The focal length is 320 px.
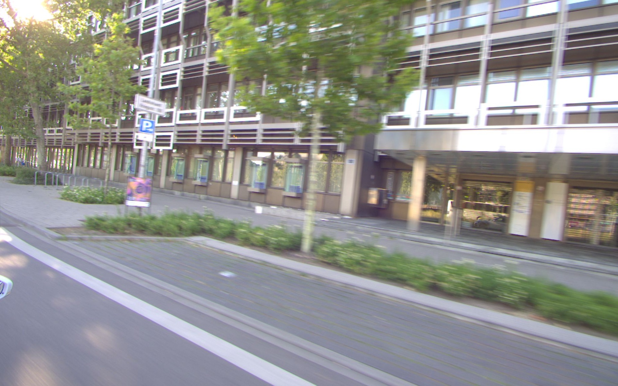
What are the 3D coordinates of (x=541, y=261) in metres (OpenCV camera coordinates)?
(6.39, 1.58, 8.77)

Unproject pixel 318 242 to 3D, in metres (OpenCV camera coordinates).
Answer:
(0.21, 0.97, 7.88)

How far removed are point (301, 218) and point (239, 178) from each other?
617 centimetres

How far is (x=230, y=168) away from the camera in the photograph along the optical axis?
773 inches

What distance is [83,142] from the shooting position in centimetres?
2792

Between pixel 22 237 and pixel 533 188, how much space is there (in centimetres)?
1700

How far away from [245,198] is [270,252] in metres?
11.7

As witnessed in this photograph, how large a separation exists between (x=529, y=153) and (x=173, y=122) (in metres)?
19.7

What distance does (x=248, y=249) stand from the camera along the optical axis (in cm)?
736

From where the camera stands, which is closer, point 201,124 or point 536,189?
point 536,189

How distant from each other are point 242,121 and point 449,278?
48.1 feet

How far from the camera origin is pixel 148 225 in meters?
8.01

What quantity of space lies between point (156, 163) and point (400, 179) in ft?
58.6

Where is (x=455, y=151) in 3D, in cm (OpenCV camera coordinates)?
(439, -145, 961)

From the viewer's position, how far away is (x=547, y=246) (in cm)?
1065

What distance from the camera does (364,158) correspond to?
14903 mm

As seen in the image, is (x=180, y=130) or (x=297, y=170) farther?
(x=180, y=130)

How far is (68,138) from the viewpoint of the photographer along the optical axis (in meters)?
35.9

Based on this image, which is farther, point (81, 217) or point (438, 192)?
point (438, 192)

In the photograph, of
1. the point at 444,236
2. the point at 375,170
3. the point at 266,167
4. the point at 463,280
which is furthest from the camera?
the point at 266,167

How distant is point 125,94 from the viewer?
1394 centimetres

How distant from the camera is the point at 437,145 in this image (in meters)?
9.80

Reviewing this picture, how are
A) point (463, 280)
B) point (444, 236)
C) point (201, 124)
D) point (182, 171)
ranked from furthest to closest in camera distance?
point (182, 171)
point (201, 124)
point (444, 236)
point (463, 280)
